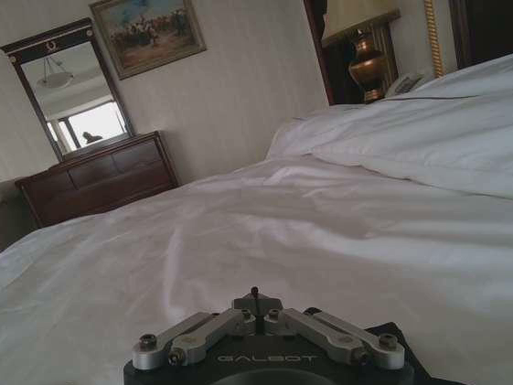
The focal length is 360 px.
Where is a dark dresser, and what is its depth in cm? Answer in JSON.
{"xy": [98, 182], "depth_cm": 280.0}
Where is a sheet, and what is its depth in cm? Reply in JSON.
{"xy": [372, 249], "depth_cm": 43.1}
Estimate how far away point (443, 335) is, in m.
0.29
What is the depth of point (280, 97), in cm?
329.8
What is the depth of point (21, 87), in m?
2.98
